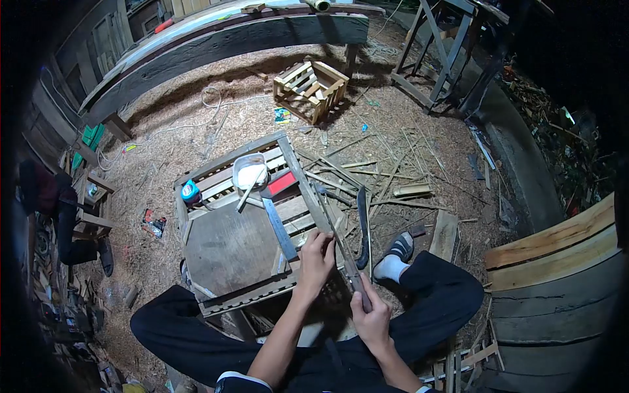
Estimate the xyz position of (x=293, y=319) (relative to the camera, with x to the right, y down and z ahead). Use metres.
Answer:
(-0.055, 0.223, 0.337)

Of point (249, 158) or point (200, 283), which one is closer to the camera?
point (200, 283)

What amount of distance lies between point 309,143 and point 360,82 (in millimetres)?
655

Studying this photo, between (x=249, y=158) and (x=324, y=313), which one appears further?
(x=324, y=313)

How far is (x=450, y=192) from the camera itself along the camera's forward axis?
96.7 centimetres

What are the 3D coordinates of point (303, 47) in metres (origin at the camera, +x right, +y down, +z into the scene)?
(-0.137, -1.131, 1.151)

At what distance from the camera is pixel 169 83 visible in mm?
1051

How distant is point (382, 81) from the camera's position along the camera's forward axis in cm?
127.7

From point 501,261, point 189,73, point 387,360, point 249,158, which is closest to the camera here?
point 387,360

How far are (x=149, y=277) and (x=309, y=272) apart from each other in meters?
1.010

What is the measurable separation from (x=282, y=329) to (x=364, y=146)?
0.931 metres

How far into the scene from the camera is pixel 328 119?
1083mm

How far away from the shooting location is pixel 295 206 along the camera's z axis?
0.513 meters

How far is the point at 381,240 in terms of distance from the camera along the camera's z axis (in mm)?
878

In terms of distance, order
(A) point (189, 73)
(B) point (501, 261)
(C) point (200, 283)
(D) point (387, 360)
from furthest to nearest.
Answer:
(A) point (189, 73) > (B) point (501, 261) > (C) point (200, 283) > (D) point (387, 360)

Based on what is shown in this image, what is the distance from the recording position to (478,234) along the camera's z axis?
2.939 ft

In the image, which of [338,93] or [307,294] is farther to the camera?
[338,93]

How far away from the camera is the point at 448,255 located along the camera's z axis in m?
0.802

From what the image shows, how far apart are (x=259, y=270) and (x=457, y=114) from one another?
5.569 feet

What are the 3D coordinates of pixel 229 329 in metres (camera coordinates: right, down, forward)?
(-0.410, 0.565, 0.699)

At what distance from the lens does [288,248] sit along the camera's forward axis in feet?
1.527

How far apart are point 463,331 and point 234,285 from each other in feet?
3.527

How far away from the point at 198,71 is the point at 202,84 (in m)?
0.155
